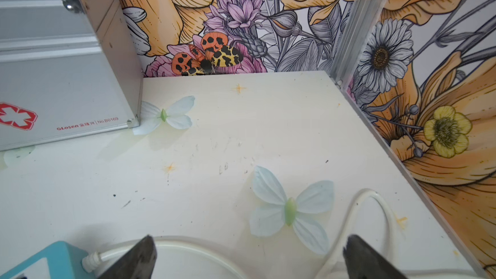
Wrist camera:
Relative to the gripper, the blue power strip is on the left.
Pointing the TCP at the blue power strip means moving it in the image down.
